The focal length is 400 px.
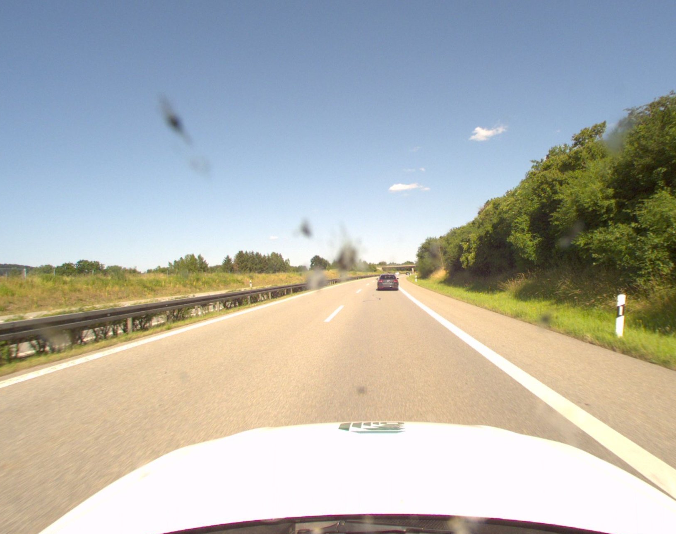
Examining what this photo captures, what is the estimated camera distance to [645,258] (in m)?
12.0

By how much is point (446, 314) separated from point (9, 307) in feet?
89.8

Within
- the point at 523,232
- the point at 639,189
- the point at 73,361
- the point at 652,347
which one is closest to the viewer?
the point at 652,347

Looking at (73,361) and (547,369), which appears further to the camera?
(73,361)

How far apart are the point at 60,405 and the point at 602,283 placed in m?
16.8

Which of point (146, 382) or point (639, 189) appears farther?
point (639, 189)

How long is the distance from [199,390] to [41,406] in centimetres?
172

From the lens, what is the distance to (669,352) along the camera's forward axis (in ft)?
20.1

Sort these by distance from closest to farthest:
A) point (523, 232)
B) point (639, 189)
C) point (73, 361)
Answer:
1. point (73, 361)
2. point (639, 189)
3. point (523, 232)

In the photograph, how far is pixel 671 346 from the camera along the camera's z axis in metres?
6.51

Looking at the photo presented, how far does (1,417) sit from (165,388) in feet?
5.24

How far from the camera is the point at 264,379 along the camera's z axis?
18.7ft

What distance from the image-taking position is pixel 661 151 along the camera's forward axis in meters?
12.8

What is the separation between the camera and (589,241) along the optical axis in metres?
15.6

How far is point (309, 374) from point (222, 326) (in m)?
6.32

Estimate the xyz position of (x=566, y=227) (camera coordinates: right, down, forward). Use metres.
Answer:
(9.88, -1.69, 16.63)

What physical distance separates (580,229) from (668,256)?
4.59 metres

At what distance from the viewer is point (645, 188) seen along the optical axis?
1517cm

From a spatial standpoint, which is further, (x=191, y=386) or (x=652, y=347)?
(x=652, y=347)

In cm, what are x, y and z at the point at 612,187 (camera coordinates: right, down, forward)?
(1020, -289, 1418)

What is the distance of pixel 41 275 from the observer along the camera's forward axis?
34169mm

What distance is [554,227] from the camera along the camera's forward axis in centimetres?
2040

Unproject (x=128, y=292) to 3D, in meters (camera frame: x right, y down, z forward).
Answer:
(-19.49, 2.37, 39.29)
